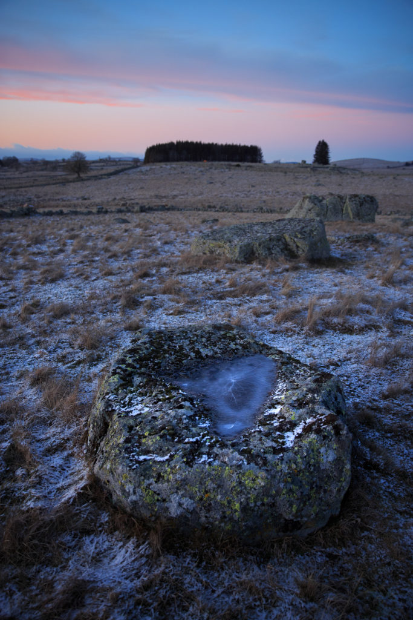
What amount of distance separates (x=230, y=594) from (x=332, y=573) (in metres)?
0.67

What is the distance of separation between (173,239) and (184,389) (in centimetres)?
961

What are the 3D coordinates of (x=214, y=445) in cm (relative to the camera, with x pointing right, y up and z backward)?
(6, -100, -267)

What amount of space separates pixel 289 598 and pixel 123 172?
61.6m

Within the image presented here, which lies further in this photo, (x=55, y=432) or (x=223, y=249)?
(x=223, y=249)

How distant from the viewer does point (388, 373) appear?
4457 millimetres

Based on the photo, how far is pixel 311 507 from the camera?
2508 mm

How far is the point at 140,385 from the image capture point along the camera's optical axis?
3316 mm

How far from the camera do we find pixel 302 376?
11.4 ft

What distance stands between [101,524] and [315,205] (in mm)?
14244

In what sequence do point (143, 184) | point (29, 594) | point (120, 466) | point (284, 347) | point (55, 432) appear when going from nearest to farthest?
point (29, 594) < point (120, 466) < point (55, 432) < point (284, 347) < point (143, 184)

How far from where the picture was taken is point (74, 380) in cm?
455

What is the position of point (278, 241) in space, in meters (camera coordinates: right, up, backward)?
(1.92, 1.82, -9.63)

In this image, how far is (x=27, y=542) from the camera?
2.50 m

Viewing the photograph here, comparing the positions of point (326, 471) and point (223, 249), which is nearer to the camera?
point (326, 471)

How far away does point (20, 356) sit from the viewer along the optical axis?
16.9 feet

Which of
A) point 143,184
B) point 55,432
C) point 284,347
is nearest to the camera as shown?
point 55,432

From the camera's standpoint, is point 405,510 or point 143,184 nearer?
point 405,510

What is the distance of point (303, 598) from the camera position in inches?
85.8

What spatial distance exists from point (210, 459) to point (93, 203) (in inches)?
1070

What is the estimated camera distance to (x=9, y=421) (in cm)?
377

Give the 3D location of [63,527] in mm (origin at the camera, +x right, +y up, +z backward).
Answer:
(-1053, -1597, -2650)

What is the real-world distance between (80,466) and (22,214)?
760 inches
